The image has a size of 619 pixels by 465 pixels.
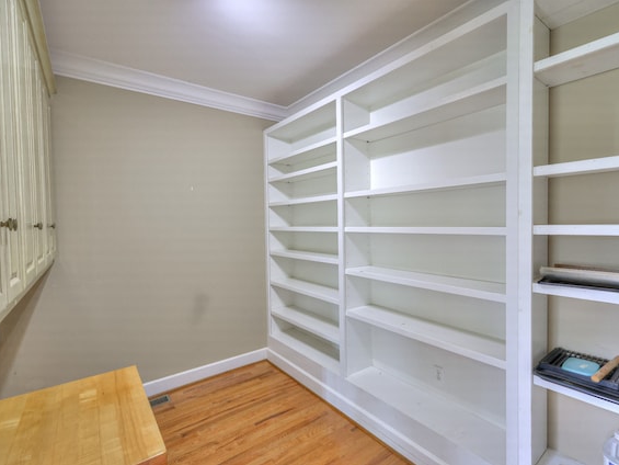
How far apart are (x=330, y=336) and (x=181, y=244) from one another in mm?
1487

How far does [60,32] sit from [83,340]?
205 centimetres

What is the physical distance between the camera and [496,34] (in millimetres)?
1385

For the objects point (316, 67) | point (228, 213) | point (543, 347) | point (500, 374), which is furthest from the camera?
point (228, 213)

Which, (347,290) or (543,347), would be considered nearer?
(543,347)

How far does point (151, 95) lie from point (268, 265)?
1.78 m

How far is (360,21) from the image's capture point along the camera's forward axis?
1.77m

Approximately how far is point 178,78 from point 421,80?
6.20 feet

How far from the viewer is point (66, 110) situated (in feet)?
7.34

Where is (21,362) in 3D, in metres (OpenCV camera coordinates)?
(-1.92, 0.87, 2.13)

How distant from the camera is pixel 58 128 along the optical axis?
2213 millimetres

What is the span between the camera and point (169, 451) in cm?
196

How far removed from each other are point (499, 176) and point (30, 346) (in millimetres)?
3031

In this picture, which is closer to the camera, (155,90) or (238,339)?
(155,90)

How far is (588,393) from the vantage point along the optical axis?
1.06 m

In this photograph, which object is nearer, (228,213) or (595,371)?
(595,371)

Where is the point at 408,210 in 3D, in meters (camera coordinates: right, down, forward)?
(0.67, -0.15, 2.04)

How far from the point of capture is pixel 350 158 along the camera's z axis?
216cm

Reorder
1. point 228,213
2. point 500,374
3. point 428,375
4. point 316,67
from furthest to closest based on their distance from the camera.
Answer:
1. point 228,213
2. point 316,67
3. point 428,375
4. point 500,374

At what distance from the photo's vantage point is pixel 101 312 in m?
2.40

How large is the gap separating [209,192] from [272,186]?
0.59m

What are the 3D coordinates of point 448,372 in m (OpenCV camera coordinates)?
(0.86, 0.86, 1.83)

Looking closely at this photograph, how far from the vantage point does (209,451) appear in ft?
6.31
